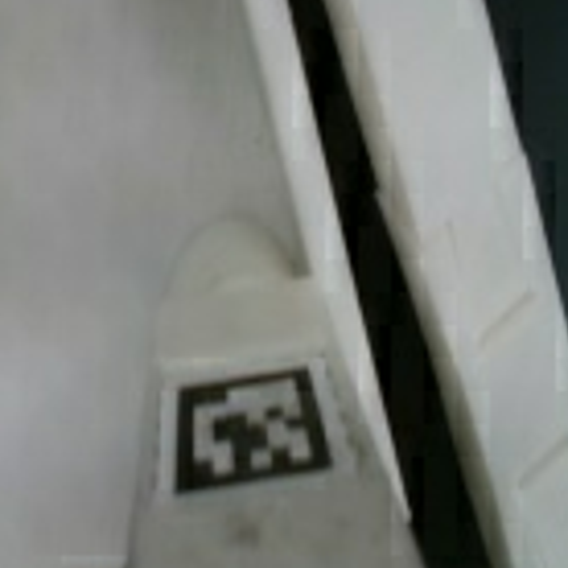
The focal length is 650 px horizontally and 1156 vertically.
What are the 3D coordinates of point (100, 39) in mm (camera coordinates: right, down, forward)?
(-38, -29, 134)

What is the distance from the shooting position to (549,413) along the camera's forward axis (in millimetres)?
131

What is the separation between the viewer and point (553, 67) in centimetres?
15.2

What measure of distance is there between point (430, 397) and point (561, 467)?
27 mm

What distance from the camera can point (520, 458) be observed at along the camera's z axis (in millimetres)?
132

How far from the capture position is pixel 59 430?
0.452 ft

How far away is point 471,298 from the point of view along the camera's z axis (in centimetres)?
12.5

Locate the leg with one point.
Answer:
(253, 409)

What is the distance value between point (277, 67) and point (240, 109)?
0.042m

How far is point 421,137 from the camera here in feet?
0.393

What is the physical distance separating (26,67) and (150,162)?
0.091ft

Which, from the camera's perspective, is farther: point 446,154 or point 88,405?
point 88,405

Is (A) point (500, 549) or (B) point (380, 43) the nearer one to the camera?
(B) point (380, 43)

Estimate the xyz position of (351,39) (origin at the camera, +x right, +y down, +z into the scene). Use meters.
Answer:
(0.012, -0.025, 0.118)

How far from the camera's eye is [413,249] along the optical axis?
0.406ft

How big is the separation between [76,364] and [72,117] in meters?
0.031

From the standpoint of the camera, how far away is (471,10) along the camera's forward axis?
11.7 centimetres
